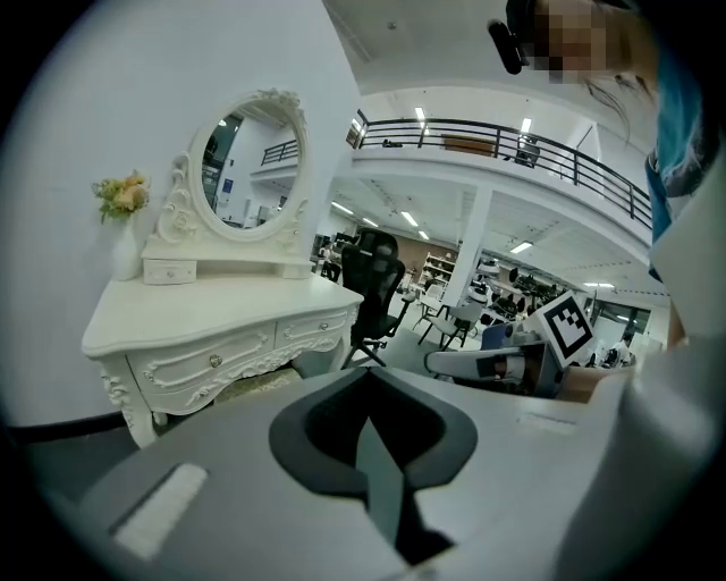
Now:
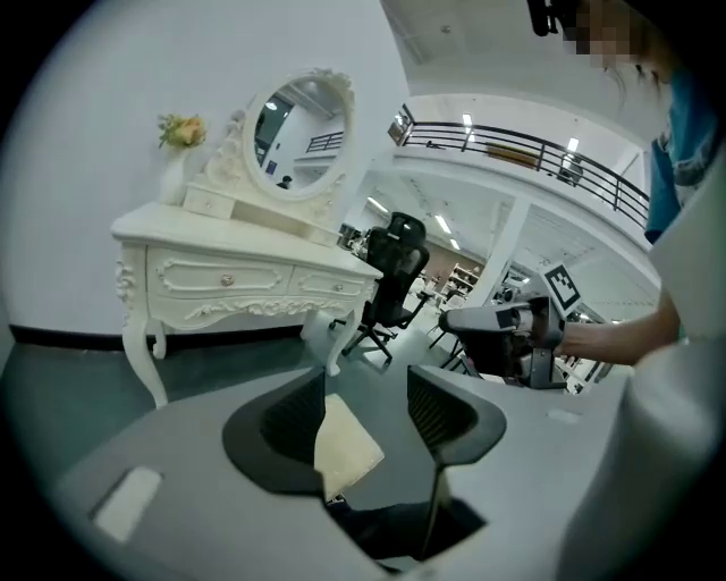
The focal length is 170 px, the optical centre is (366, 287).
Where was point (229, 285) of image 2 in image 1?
[219, 364]
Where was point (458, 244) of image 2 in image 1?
[427, 234]
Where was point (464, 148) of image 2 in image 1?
[421, 143]
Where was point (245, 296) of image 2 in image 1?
[236, 365]
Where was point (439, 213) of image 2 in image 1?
[404, 209]
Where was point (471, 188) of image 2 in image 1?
[432, 182]
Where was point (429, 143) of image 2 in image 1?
[385, 142]
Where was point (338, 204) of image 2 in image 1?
[305, 231]
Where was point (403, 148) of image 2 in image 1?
[360, 150]
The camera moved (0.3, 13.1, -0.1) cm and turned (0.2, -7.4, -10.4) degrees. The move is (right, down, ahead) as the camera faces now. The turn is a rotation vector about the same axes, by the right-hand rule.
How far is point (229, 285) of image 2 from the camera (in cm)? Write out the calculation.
Same point in image 1: (219, 364)
Lens distortion: too large to triangulate
Depth by eye: about 37.6 cm
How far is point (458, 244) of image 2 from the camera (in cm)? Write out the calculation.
Same point in image 1: (427, 234)
Lens distortion: too large to triangulate
Depth by eye: about 464.6 cm
